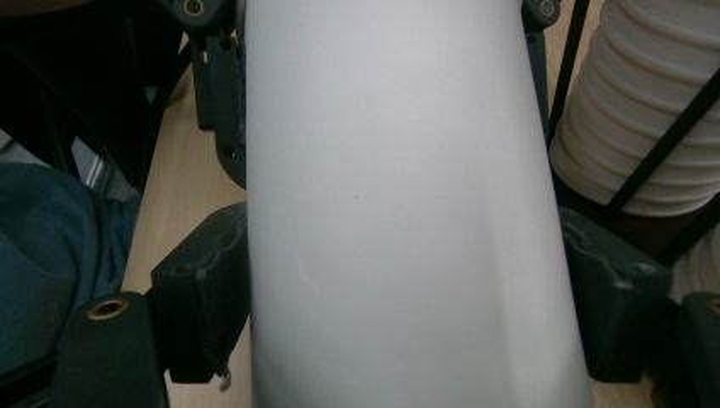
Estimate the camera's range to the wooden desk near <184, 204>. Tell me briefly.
The depth of the wooden desk near <184, 204> is 27.0 centimeters.
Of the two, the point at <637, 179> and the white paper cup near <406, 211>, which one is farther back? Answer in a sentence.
For the point at <637, 179> versus the white paper cup near <406, 211>, the deeper object is the point at <637, 179>.
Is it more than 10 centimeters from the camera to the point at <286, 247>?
no
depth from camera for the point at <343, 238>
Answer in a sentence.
The range from the camera to the point at <343, 238> is 6.3 centimeters.
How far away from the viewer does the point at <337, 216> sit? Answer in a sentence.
The estimated depth of the point at <337, 216> from the camera is 6.4 centimeters.
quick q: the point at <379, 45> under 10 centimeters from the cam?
yes
